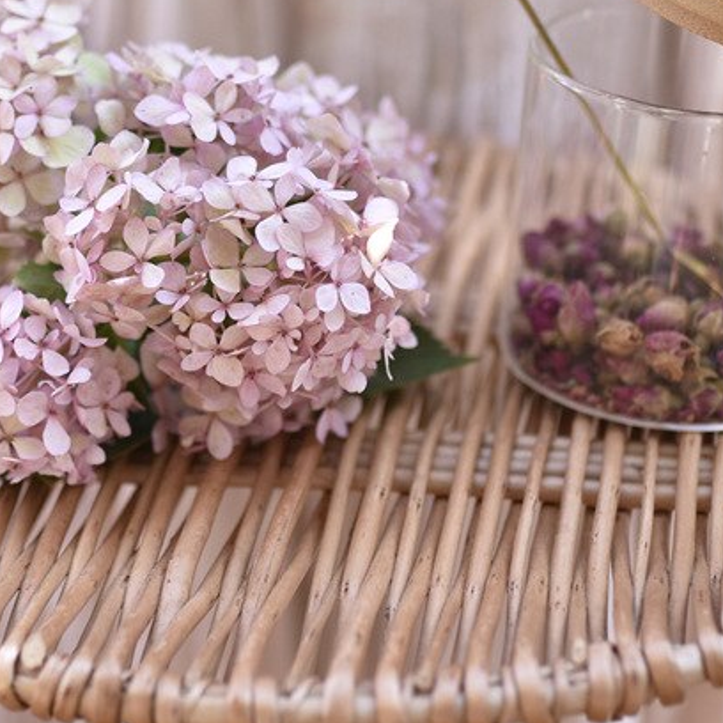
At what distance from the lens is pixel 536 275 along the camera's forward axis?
2.02 ft

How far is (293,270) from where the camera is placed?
1.73 feet

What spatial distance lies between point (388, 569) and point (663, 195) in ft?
0.62

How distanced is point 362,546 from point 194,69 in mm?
175

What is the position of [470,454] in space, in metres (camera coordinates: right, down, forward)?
(0.04, 0.03, 0.57)

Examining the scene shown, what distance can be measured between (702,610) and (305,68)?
0.80ft

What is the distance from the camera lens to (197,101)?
0.55 meters

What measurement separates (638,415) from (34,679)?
0.78 feet

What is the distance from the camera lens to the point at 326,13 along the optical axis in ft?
2.56

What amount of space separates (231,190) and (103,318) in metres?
0.06

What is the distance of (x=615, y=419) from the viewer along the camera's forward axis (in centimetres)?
59

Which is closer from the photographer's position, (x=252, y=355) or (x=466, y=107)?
(x=252, y=355)

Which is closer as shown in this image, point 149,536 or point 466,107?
point 149,536

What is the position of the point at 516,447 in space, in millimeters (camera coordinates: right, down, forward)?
(55, 31, 583)

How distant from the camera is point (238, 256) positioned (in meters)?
0.54

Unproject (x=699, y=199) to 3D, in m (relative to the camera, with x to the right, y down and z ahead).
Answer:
(0.13, -0.06, 0.61)

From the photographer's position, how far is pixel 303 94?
58 cm

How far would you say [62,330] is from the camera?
1.79 ft

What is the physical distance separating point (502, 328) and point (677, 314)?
0.09 meters

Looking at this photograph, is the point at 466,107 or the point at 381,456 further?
the point at 466,107

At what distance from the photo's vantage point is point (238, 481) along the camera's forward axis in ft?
1.88
